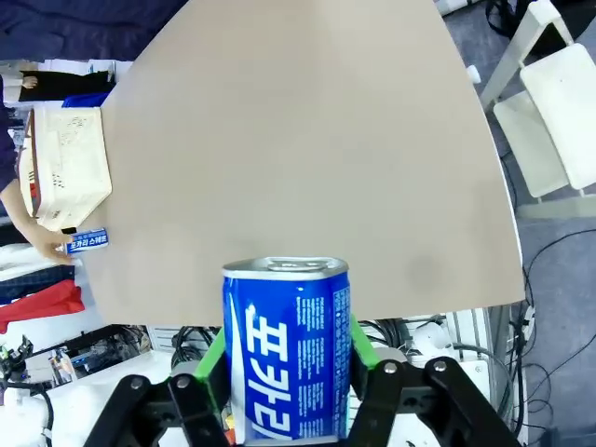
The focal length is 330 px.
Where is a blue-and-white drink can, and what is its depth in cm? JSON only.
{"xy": [287, 348], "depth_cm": 9.7}
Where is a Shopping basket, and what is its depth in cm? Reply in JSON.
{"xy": [66, 155], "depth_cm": 66.3}
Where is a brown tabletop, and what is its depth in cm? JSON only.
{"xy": [307, 129], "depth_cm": 40.3}
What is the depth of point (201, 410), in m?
0.087
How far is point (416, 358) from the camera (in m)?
0.474
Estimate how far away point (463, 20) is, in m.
0.954
